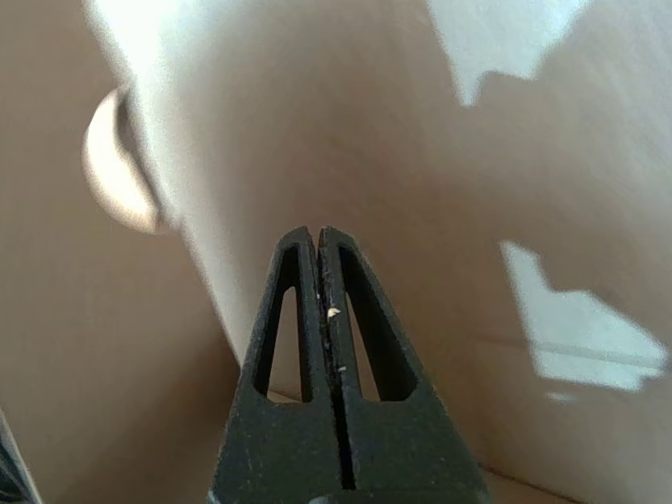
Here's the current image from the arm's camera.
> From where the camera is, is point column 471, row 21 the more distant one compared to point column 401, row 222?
nope
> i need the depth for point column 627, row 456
approx. 0.174 m
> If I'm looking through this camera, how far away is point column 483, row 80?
approx. 0.160 m
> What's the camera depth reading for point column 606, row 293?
approx. 0.159 m
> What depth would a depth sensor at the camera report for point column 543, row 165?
approx. 0.157 m
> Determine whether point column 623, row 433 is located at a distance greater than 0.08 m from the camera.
yep
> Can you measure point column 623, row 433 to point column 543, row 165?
approx. 0.088 m
